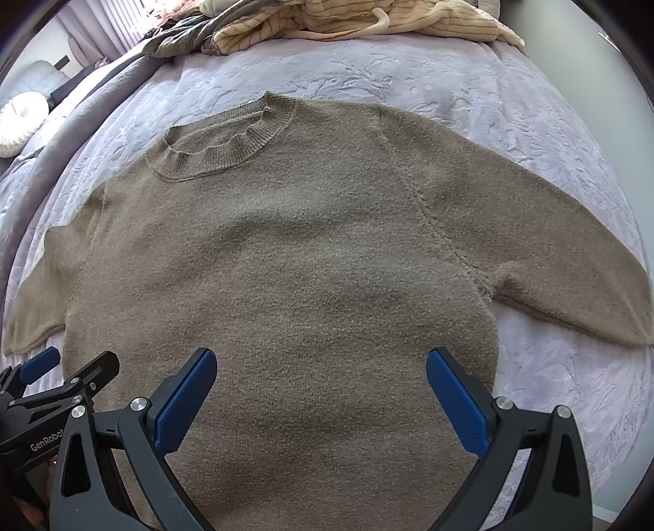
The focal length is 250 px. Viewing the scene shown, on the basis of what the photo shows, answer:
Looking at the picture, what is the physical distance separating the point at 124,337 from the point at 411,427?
0.23 meters

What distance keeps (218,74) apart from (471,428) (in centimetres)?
44.1

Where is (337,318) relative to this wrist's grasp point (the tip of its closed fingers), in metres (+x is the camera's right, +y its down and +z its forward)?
(0.009, -0.011, 0.026)

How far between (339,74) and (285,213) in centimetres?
19.2

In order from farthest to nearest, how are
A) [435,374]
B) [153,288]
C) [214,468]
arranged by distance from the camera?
[153,288]
[214,468]
[435,374]

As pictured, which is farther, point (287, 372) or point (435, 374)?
point (287, 372)

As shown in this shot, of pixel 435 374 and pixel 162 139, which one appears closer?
pixel 435 374

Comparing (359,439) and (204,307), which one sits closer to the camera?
(359,439)

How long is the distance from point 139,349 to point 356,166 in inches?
8.90

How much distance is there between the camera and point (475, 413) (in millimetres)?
60

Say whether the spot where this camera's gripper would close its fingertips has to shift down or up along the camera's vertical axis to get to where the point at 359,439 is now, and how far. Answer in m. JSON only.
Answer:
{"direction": "down", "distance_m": 0.063}

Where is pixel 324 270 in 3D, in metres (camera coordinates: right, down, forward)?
(0.002, -0.004, 0.166)

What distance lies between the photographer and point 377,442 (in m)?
0.13

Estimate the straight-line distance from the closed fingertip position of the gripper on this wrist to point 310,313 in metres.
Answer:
0.03

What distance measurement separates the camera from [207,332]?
0.512 feet

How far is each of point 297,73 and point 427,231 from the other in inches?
9.29

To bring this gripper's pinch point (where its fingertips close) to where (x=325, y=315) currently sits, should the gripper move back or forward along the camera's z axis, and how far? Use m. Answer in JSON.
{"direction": "forward", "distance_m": 0.027}

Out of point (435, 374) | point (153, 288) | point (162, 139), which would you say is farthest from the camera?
point (162, 139)

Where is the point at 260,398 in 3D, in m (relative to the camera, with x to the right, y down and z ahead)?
(-0.038, 0.076, 0.141)

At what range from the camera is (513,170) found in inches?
6.67

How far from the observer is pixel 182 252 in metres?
0.17

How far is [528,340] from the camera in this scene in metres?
0.13

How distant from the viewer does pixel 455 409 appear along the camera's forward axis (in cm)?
7.3

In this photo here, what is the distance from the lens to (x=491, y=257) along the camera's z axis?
156 millimetres

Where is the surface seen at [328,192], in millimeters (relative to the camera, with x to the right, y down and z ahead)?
(5, -64, 183)

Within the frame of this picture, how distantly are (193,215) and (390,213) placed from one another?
15.6 centimetres

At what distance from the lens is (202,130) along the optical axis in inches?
8.32
